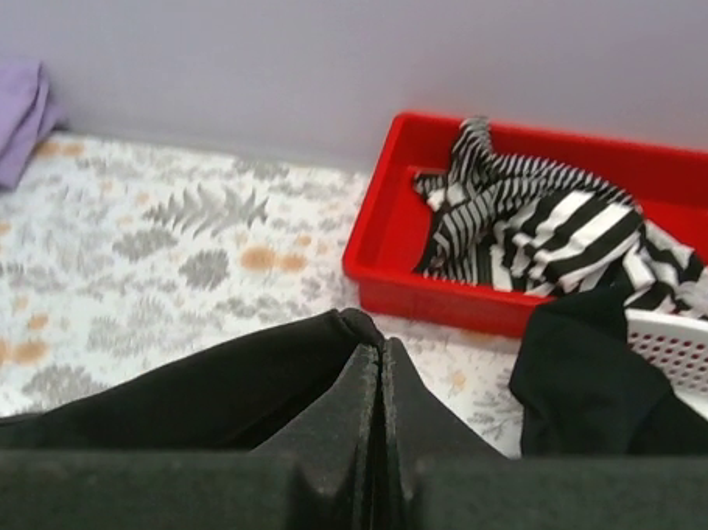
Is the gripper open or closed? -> Closed, pinching black cloth
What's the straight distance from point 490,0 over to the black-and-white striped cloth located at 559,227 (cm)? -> roughly 26.1 cm
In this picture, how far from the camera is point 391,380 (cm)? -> roughly 11.2 cm
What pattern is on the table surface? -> Grey and orange leaf-like print
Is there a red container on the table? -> Yes, there is a red container on the table.
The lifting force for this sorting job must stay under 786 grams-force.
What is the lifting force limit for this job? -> 786 grams-force
